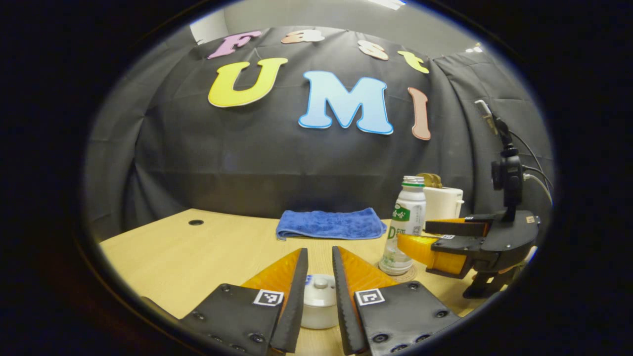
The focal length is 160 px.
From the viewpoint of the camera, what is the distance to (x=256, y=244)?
364 millimetres

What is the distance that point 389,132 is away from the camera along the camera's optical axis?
55.2cm

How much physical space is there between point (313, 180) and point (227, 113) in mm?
474

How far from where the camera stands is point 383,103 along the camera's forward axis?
1.788 ft

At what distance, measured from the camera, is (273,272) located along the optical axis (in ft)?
0.308

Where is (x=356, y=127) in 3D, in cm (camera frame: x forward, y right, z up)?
(55.4, 15.2, 22.8)

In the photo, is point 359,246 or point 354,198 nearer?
point 359,246

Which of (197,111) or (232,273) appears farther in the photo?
(197,111)

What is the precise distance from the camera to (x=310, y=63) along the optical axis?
0.539m

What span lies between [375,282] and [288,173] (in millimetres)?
516

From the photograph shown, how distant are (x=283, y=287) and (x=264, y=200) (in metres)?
0.531

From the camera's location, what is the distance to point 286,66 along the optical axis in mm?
534

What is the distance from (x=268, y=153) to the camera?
0.548 m

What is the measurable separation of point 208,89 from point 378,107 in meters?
0.766

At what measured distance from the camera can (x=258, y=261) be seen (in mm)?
278

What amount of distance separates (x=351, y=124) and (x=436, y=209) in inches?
17.90

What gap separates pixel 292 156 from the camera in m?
0.557

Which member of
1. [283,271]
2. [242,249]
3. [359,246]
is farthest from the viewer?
[359,246]

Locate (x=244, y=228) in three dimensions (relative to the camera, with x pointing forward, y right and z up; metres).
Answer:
(0.458, -0.239, -0.183)

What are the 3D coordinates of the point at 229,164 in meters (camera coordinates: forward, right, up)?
(0.535, -0.337, 0.068)

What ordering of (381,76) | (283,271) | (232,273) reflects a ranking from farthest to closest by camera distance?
(381,76)
(232,273)
(283,271)

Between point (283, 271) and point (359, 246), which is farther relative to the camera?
point (359, 246)

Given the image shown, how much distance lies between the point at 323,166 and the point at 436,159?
54.6 cm
